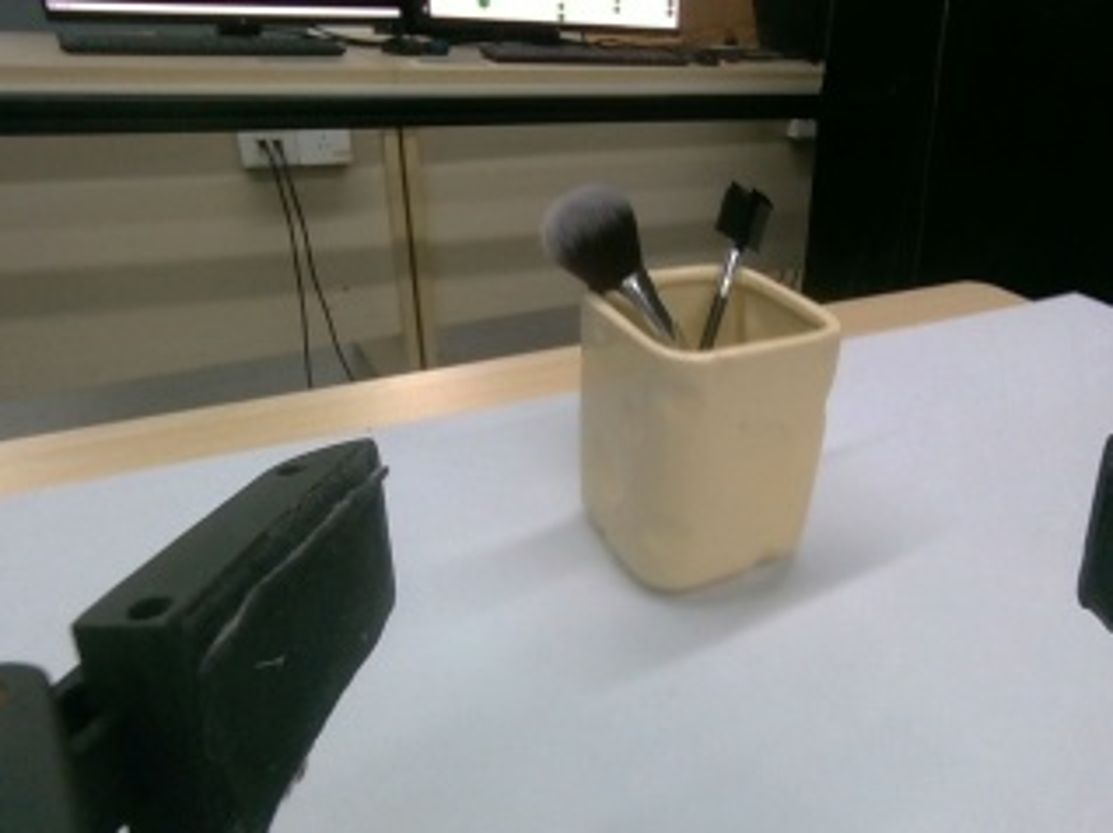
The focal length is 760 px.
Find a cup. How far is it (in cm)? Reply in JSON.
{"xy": [708, 435], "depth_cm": 26.5}
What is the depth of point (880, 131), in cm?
140.6
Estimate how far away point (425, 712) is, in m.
0.252
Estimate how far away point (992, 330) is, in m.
0.579
